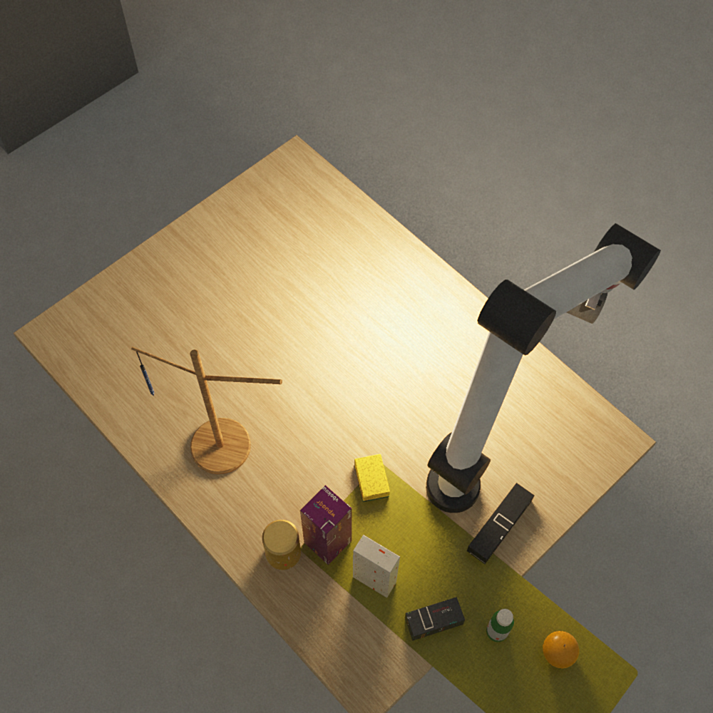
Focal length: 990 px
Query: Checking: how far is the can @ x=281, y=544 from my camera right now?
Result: Estimated at 1.97 m.
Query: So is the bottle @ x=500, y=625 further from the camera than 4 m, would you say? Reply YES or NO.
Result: NO
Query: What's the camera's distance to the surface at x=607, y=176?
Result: Depth: 3.35 m.
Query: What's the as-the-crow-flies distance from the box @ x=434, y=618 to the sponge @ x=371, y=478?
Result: The distance is about 0.33 m.
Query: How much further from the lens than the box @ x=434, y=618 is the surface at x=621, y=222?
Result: The gap is 1.29 m.
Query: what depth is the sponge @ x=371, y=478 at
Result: It's 2.12 m away.
